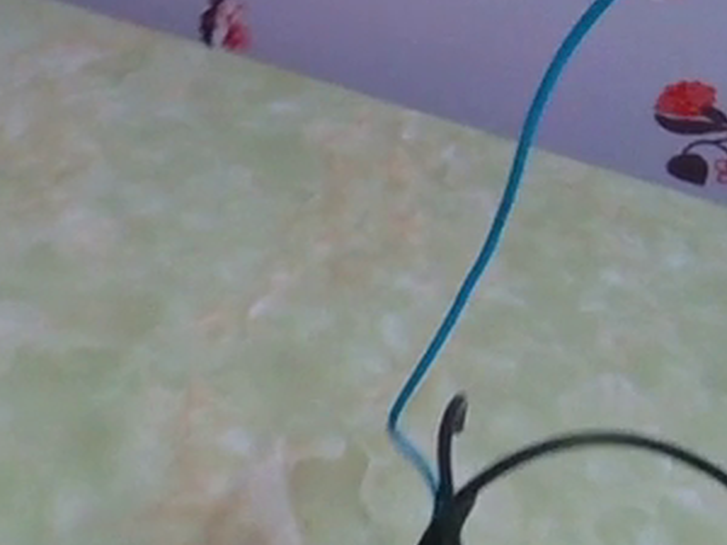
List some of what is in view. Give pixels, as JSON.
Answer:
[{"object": "blue cable", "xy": [536, 107]}]

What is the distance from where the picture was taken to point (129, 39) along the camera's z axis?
21.94 inches

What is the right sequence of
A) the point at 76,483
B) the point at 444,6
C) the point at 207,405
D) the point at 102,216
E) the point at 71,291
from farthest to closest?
1. the point at 444,6
2. the point at 102,216
3. the point at 71,291
4. the point at 207,405
5. the point at 76,483

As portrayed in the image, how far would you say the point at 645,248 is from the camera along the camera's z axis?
476 millimetres

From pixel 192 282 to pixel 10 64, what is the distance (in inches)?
8.22

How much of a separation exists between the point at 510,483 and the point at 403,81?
1.119 feet

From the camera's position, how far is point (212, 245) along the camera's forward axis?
411mm

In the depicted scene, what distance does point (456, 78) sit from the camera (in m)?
0.60

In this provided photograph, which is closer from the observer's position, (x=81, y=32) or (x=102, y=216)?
(x=102, y=216)

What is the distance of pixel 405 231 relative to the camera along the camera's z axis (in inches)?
17.66

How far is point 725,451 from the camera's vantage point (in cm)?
37.2

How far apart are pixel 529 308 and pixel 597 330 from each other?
29 mm

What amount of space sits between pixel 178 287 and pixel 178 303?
0.035 ft

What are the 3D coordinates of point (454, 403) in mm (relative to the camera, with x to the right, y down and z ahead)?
(30, 45, 334)

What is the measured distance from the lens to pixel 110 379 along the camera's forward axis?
1.100ft

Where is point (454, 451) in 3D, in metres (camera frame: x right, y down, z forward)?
(0.031, 0.063, 0.343)

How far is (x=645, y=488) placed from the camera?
349 mm

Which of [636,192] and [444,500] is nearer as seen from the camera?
[444,500]
